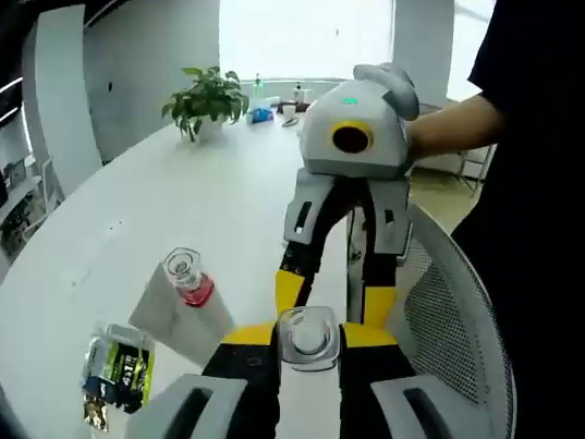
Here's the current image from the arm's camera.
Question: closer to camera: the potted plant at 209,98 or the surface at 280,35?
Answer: The potted plant at 209,98.

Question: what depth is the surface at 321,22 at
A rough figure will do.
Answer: 1653 mm.

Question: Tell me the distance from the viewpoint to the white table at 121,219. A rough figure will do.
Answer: 535 mm.

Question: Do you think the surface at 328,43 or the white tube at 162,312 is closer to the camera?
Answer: The white tube at 162,312.

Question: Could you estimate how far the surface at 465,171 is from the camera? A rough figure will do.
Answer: 2161 mm.

